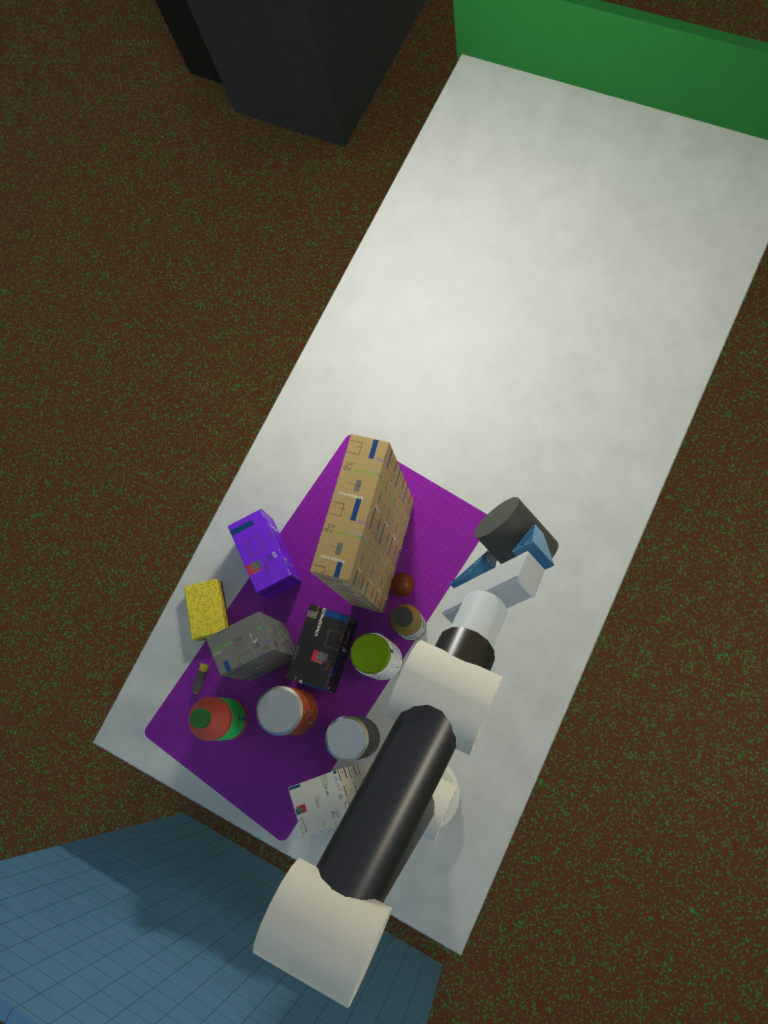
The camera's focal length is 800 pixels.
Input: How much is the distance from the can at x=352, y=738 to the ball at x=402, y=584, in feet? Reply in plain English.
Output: Somewhere around 0.9 ft.
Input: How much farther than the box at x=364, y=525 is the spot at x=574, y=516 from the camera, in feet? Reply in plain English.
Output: The spot at x=574, y=516 sits 0.9 ft further back.
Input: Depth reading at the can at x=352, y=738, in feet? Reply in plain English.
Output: I'd say 3.9 ft.
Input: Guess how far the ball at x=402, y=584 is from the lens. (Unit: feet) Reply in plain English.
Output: 4.4 ft.
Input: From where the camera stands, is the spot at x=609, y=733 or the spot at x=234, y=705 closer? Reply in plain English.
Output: The spot at x=234, y=705 is nearer.
